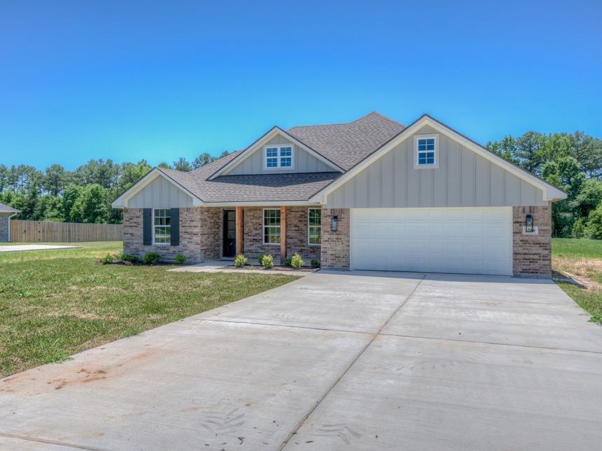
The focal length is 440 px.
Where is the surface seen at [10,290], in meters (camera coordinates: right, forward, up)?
(-7.33, 10.73, -1.63)

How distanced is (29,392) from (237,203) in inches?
514

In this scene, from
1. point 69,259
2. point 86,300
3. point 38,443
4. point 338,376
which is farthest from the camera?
point 69,259

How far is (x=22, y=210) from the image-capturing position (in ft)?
182

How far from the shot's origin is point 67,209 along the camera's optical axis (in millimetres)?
54742

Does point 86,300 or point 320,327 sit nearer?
point 320,327

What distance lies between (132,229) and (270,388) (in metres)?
16.1

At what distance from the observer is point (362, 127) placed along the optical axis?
72.1 feet

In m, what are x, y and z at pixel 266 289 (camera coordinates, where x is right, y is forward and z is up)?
(-0.91, 11.49, -1.69)

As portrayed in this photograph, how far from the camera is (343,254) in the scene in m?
15.8

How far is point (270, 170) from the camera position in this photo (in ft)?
63.4

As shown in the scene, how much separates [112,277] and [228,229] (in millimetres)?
6826

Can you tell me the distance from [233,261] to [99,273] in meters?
5.62

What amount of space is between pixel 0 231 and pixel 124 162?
139 ft

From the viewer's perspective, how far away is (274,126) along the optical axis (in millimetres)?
18922

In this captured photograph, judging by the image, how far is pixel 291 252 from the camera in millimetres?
17837

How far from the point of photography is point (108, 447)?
10.7 feet

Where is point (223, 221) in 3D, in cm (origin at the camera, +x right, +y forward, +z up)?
(-350, 1944, 16)

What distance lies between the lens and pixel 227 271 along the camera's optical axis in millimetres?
15148

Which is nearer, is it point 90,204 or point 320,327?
point 320,327

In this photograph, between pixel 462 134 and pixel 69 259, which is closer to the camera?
pixel 462 134

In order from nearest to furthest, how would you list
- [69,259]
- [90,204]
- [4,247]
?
[69,259] < [4,247] < [90,204]

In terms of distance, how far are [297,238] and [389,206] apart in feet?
14.5
